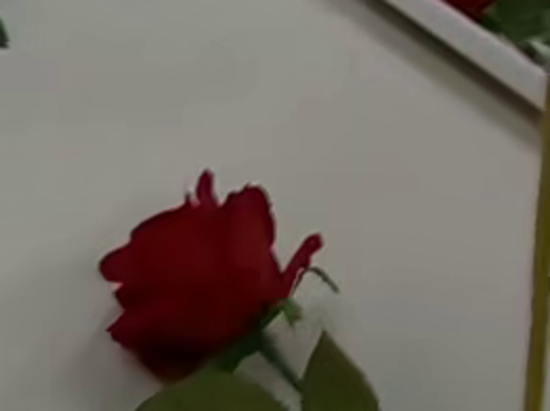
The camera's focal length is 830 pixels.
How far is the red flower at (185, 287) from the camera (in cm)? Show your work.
Real span ≈ 8.1 cm
Opposite edges: (123, 345), (269, 209)
Span in pixels = √((269 - 123)² + (345 - 209)²) = 200 px
Distance = focal length × real span / span in pixels = 830 × 8.1 / 200 = 33.6 cm
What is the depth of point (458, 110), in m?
0.62
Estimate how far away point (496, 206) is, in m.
0.54
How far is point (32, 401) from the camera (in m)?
0.30
